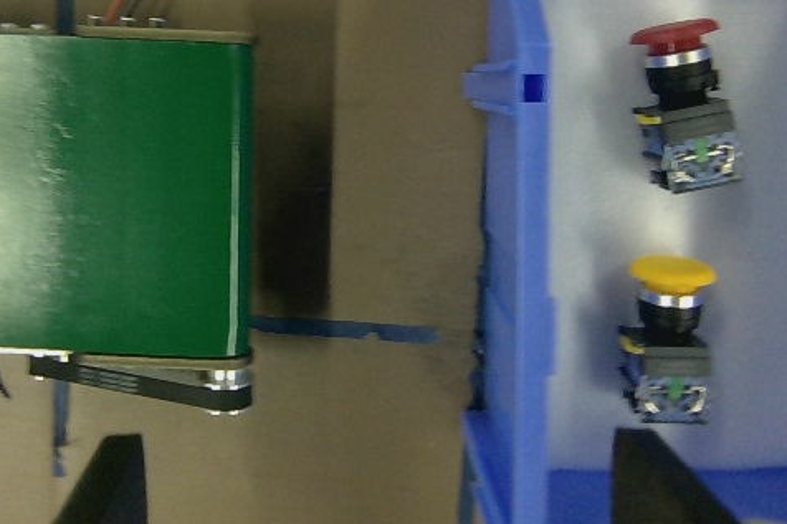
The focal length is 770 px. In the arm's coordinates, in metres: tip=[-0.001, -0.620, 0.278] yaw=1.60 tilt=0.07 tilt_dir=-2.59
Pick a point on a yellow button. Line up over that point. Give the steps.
Yellow button: at (668, 275)
Going straight down, the gripper lands at: (358, 250)
Gap right in the image ≈ 0.161 m
Gap up in the image ≈ -0.012 m
Image right, in the arm's axes = (cos(yaw), sin(yaw)) = (cos(1.60), sin(1.60)) = (-0.029, 1.000)
Image up, in the arm's axes = (-sin(yaw), cos(yaw)) = (-1.000, -0.029)
Move = gap right × image right + gap up × image up = 0.161 × (-0.029, 1.000) + (-0.012) × (-1.000, -0.029) = (0.007, 0.161) m
Goal = tip + move = (-0.001, -0.620) + (0.007, 0.161) = (0.006, -0.459) m
Length of the move = √(0.007² + 0.161²) = 0.161 m
Lined up to begin with (within 0.02 m)? 0.161 ≥ 0.02, so no
